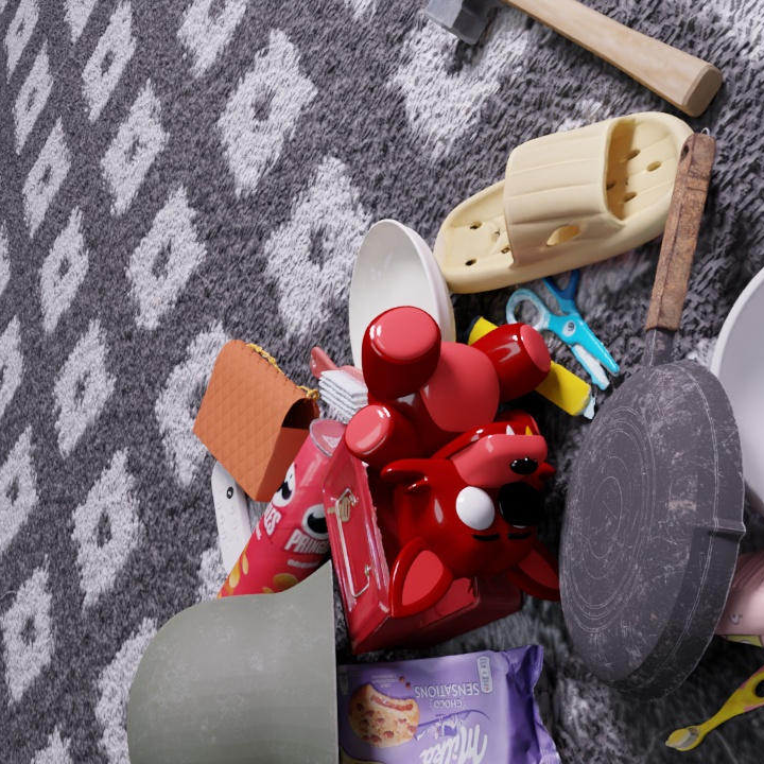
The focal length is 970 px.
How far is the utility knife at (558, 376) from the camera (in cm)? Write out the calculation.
Opposite edges: (470, 326), (594, 409)
Real span parallel to the image plane ≈ 11.5 cm
Span in the image = √((594 - 470)² + (409 - 326)²) = 149 px
Distance from the camera = focal length × real span / span in the image = 970 × 11.5 / 149 = 74.9 cm
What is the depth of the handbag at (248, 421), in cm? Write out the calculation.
Opposite edges: (273, 357), (216, 459)
Real span parallel to the image plane ≈ 11.7 cm
Span in the image = √((273 - 216)² + (459 - 357)²) = 117 px
Distance from the camera = focal length × real span / span in the image = 970 × 11.7 / 117 = 97.0 cm
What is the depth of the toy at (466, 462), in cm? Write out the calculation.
Opposite edges: (413, 306), (413, 616)
Real span parallel to the image plane ≈ 21.2 cm
Span in the image = 616 - 306 = 310 px
Distance from the camera = focal length × real span / span in the image = 970 × 21.2 / 310 = 66.3 cm
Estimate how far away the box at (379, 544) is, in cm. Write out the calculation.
Opposite edges: (334, 456), (520, 609)
Real span parallel to the image plane ≈ 18.8 cm
Span in the image = √((520 - 334)² + (609 - 456)²) = 241 px
Distance from the camera = focal length × real span / span in the image = 970 × 18.8 / 241 = 75.7 cm
